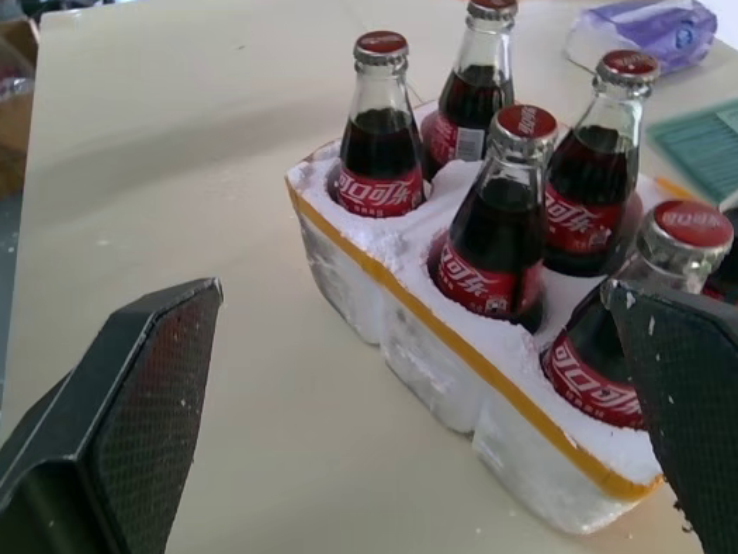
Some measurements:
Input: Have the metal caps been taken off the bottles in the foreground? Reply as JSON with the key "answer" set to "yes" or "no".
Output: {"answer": "no"}
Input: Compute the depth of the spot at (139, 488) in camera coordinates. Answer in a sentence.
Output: In this image, the depth of the spot at (139, 488) is roughly 0.065 m.
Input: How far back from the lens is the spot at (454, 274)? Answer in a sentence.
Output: Looking through the camera, the spot at (454, 274) is about 0.275 m away.
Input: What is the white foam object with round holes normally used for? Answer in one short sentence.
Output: It is used to hold and protect bottles.
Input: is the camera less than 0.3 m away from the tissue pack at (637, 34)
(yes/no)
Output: No
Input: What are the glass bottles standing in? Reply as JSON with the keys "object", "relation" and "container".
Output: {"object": "glass bottles", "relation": "in", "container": "white foam holder"}
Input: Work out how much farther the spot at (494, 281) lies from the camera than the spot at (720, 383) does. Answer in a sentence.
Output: From the camera, the spot at (494, 281) is more distant than the spot at (720, 383) by 0.191 m.
